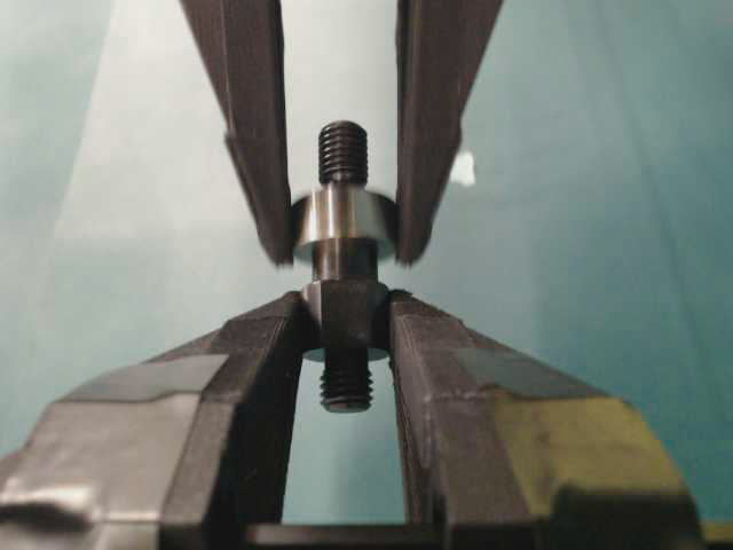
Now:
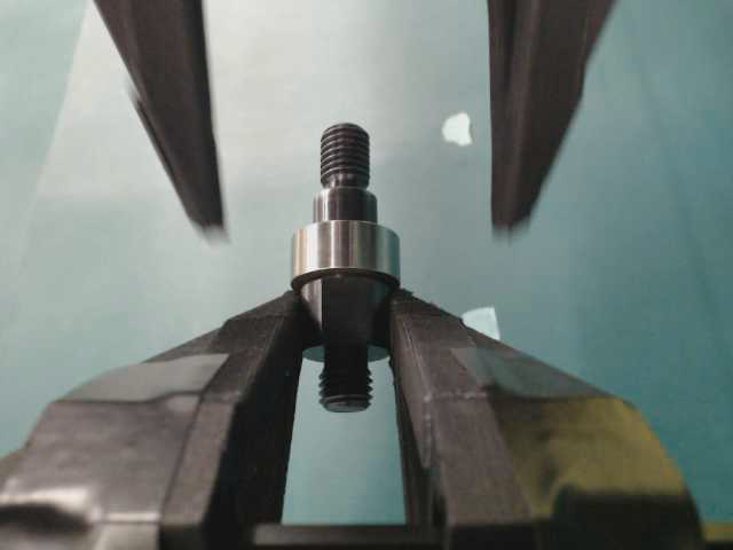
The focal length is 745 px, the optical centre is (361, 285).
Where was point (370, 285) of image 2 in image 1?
moved
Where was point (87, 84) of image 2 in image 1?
[103, 129]
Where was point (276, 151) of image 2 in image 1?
hidden
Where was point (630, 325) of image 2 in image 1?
[635, 358]
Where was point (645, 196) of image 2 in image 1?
[646, 231]
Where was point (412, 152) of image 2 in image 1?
hidden
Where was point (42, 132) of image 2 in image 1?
[60, 176]
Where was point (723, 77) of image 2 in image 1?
[718, 115]
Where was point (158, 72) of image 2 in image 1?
moved
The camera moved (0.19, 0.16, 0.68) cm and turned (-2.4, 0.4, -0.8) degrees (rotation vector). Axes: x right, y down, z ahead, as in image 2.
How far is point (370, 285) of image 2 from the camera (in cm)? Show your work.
Same point in image 1: it moved, so can't triangulate
Depth by eye ≈ 15.1 cm
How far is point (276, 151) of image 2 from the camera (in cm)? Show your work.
Same point in image 1: hidden, so can't triangulate
Depth by eye ≈ 26.9 cm
